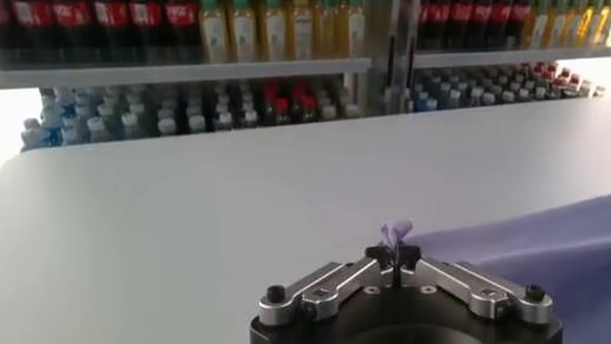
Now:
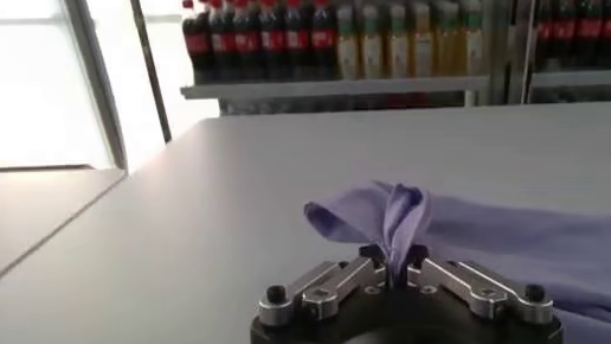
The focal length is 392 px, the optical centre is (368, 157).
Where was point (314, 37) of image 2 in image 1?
[170, 12]
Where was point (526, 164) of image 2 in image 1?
[444, 201]
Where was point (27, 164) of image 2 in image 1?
out of view
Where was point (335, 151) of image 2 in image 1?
[231, 201]
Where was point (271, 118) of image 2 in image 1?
[133, 143]
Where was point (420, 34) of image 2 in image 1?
[299, 13]
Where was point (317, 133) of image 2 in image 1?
[201, 171]
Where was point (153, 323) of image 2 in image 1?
out of view
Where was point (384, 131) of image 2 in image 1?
[284, 162]
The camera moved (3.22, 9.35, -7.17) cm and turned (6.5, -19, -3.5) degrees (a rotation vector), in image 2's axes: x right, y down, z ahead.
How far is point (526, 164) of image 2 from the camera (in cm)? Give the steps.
In image 1: (444, 201)
Lens distortion: small
With the camera's turn undone = (444, 201) rotated by (-6.5, 19, 3.5) degrees = (593, 266)
Parallax in y = 266 - 164 = 102 px
Pixels from centre = 266 - 157 = 109 px
Depth = (focal length × move down - pixels from centre × move ahead) / parallax = (392 × 9.35 - 109 × (-7.17)) / 102 = (3665.2 - (-781.53)) / 102 = 4446.73 / 102 = 43.6 cm
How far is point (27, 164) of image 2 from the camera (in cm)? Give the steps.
In image 1: out of view, so can't triangulate
Estimated depth ≈ 190.2 cm
